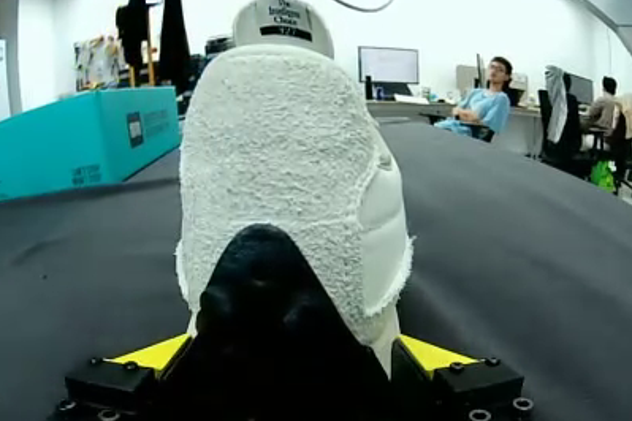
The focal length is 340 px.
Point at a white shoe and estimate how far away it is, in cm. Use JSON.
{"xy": [287, 151], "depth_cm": 7.9}
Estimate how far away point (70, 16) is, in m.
2.578
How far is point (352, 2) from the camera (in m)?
2.767
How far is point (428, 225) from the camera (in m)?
0.247
